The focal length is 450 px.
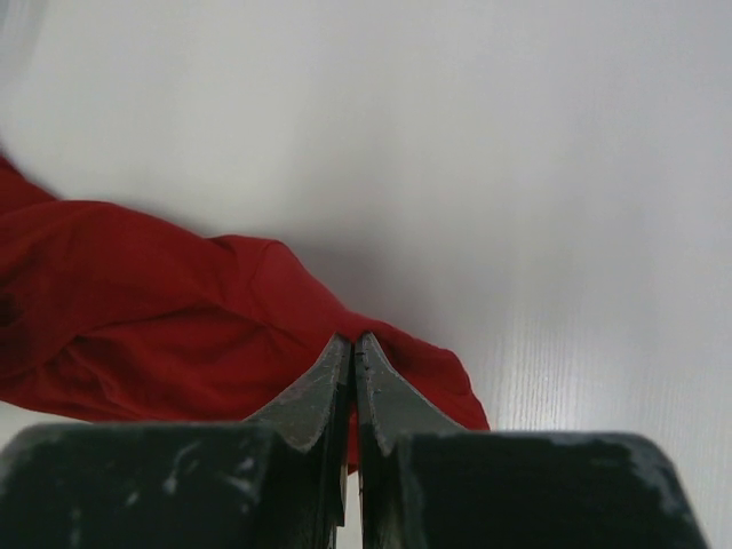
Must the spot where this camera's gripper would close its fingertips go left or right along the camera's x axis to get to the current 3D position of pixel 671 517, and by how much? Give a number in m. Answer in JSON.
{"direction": "right", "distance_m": 0.025}

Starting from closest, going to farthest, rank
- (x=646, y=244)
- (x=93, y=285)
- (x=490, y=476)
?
(x=490, y=476)
(x=646, y=244)
(x=93, y=285)

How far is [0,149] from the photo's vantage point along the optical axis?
43.8 cm

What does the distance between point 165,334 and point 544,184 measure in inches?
12.80

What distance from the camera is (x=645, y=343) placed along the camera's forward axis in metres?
0.32

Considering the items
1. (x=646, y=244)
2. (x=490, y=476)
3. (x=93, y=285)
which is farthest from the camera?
(x=93, y=285)

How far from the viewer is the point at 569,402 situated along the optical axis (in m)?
0.32

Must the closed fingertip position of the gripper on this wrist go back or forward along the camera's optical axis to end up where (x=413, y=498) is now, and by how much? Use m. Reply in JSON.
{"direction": "back", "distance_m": 0.116}

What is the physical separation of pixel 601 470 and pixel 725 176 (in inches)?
15.46

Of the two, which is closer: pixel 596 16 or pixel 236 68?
pixel 596 16

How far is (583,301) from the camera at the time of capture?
33.0 centimetres

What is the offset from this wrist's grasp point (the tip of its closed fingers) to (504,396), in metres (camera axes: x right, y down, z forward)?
(0.107, 0.067, 0.183)

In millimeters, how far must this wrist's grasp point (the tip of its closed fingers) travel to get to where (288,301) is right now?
201

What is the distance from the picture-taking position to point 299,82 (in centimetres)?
39.1

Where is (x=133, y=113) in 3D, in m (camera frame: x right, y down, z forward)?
(-0.219, -0.155, 0.417)

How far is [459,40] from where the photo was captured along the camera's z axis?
37.1cm

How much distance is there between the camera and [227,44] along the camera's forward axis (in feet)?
1.34

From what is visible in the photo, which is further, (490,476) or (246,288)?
(246,288)

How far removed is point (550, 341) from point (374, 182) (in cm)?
18.4

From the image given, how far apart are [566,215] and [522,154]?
0.06 meters

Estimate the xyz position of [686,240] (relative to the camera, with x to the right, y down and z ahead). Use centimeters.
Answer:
(23.4, -2.7, 32.4)

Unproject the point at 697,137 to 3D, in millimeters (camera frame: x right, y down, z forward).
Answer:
(248, -105, 332)

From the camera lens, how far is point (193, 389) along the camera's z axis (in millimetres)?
349

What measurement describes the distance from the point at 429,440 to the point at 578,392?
33.4 centimetres

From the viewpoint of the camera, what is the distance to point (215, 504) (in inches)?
1.19

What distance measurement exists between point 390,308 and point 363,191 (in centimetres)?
9.8

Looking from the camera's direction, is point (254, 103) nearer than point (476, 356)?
No
